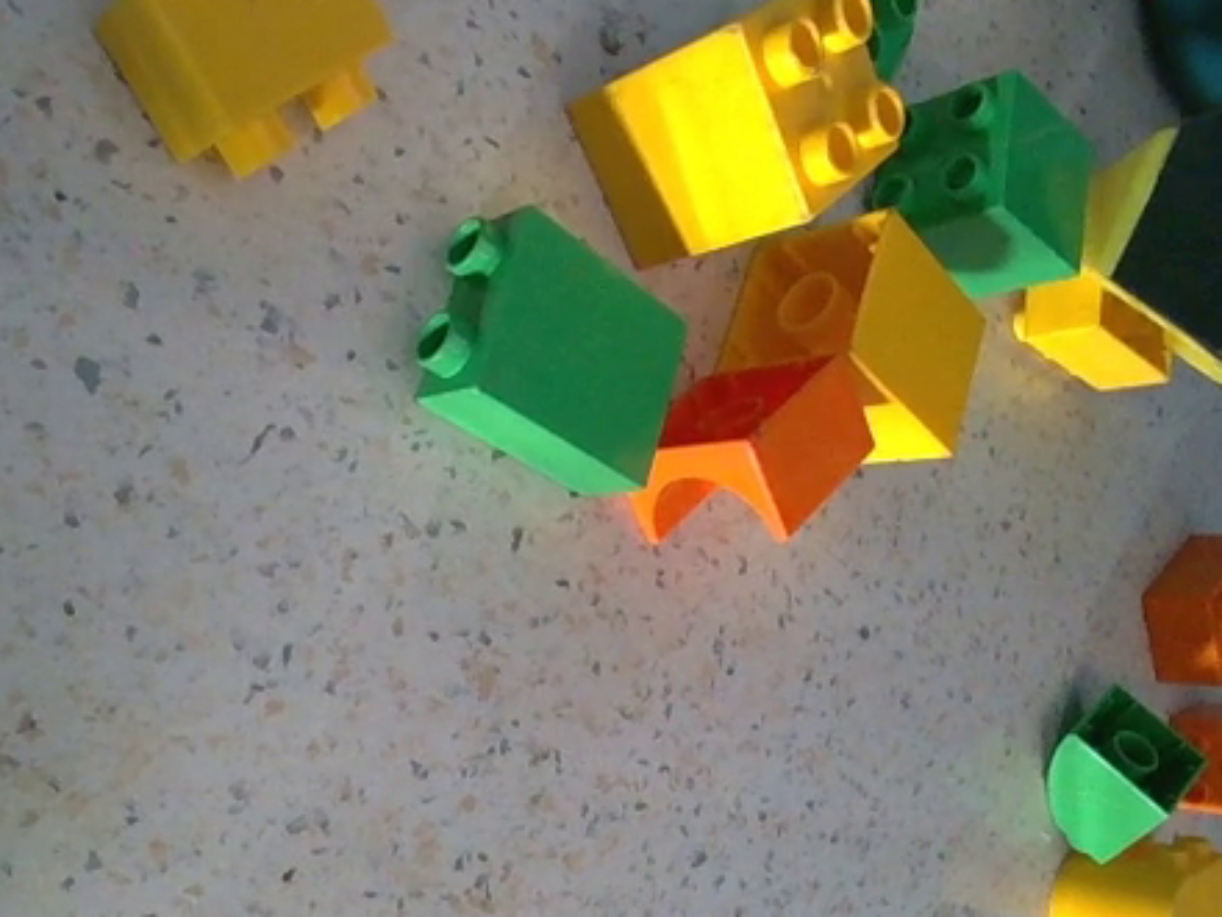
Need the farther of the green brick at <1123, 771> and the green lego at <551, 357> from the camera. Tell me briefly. My answer is the green brick.
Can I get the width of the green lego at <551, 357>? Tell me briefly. 4.0 centimeters wide.
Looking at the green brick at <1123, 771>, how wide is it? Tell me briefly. Somewhere near 4.3 centimeters.
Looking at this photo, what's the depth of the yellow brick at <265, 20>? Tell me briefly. Its depth is about 13.5 centimeters.
